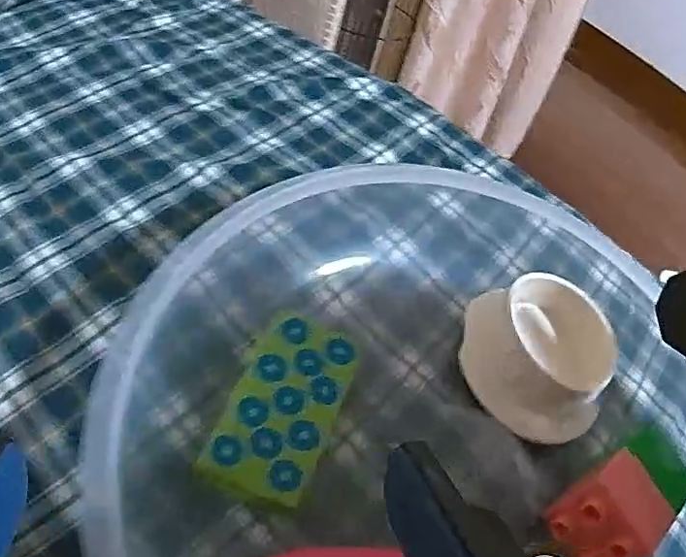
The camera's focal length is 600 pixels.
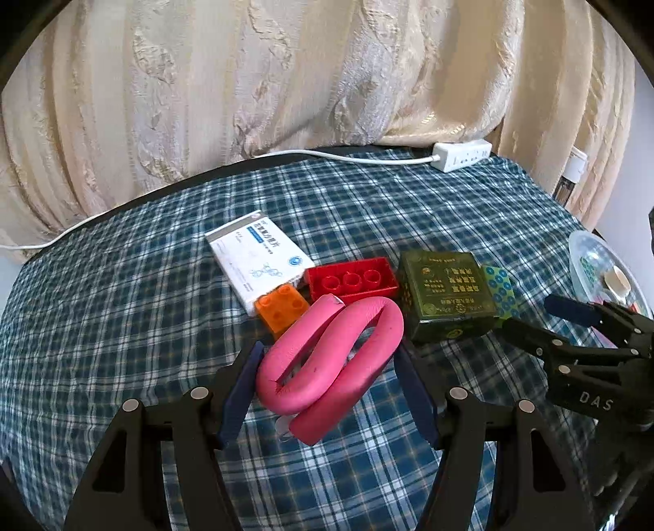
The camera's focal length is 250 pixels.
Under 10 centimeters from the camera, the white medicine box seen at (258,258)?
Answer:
no
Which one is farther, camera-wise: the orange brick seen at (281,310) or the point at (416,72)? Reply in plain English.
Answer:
It's the point at (416,72).
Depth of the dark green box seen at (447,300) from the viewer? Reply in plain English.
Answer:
15.7 centimeters from the camera.
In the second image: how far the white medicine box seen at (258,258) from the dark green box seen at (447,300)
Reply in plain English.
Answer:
It comes to 14.8 centimeters.
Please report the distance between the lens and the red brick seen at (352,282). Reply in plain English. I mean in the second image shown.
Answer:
Approximately 18.8 centimeters.
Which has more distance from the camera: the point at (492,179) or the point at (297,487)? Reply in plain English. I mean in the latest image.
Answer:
Farther: the point at (492,179)
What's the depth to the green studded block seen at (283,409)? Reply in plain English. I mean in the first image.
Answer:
17.0 centimeters from the camera.
